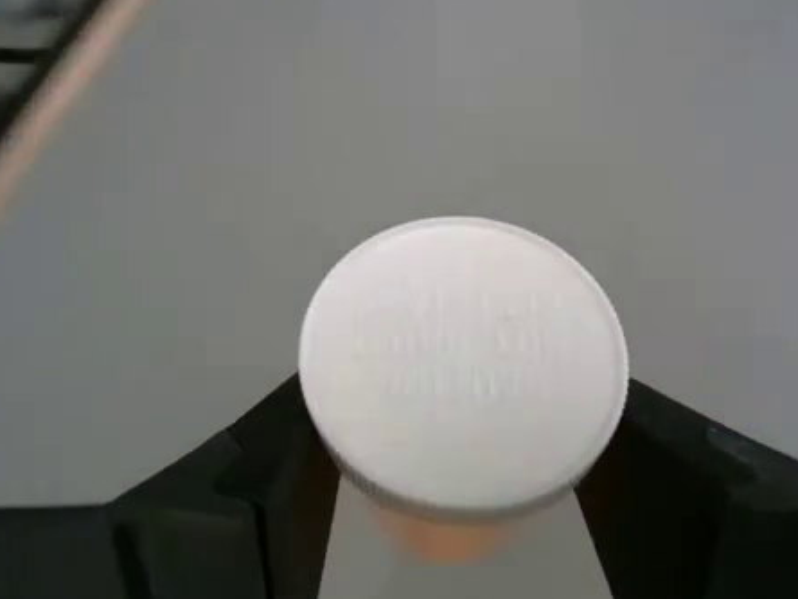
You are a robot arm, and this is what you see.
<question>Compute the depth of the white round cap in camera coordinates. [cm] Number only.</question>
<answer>8.0</answer>
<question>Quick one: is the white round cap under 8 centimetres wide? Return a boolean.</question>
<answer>true</answer>
